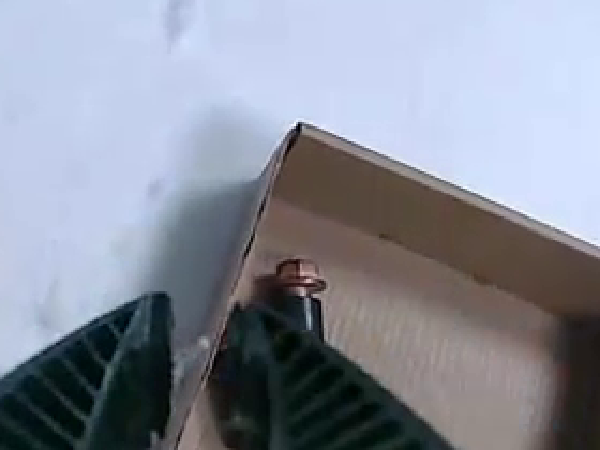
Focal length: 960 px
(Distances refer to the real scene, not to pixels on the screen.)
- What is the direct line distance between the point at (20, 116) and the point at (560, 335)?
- A straight line from the point at (20, 116) to the point at (560, 335) would be 22.1 centimetres long.
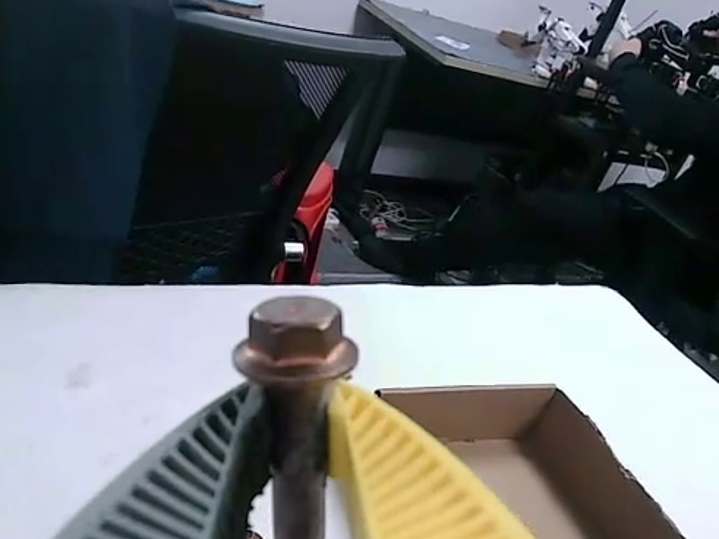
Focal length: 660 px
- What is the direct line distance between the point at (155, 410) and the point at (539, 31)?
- A straight line from the point at (155, 410) to the point at (539, 31) would be 227.3 centimetres long.
